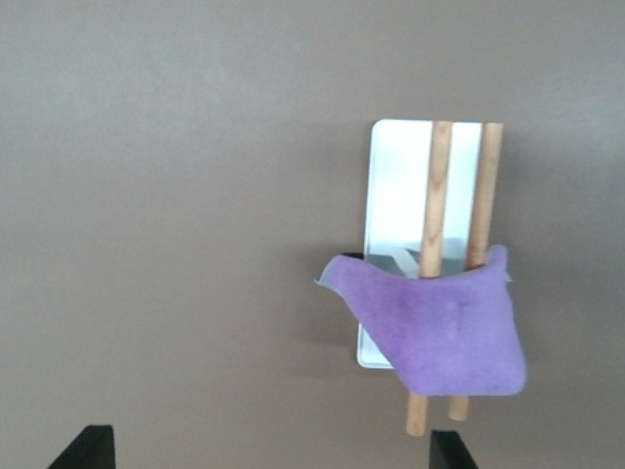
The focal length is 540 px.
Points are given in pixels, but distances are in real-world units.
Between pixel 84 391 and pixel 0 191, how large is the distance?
219 mm

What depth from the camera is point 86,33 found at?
0.481m

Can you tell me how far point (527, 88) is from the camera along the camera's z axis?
482 millimetres

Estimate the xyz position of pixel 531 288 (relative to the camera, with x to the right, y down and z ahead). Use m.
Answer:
(0.213, 0.053, 0.519)

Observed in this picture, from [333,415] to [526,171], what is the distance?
0.308 metres

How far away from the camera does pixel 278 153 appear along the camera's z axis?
1.636ft

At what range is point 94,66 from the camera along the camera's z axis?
0.486 meters

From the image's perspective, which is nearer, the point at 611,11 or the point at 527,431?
the point at 611,11

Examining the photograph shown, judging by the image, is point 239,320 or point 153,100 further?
point 239,320

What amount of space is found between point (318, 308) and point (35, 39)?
35.9 cm

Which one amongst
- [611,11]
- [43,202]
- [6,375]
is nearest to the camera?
[611,11]

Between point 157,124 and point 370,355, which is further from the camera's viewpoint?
point 370,355

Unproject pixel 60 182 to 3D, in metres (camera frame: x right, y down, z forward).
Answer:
(-0.241, -0.049, 0.508)

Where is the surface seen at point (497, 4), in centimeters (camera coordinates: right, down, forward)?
(15.9, -19.8, 46.9)

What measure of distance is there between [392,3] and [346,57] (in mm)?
59

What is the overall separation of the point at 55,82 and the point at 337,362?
37.7 centimetres

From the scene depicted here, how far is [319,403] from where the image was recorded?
0.548m

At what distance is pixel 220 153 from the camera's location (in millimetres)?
500

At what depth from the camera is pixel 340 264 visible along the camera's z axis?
18.92 inches

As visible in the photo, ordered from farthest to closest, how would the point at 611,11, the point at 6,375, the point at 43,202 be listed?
the point at 6,375, the point at 43,202, the point at 611,11

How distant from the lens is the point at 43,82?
490 millimetres

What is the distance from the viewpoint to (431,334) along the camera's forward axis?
38.5 centimetres

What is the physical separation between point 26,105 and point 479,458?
0.571 m
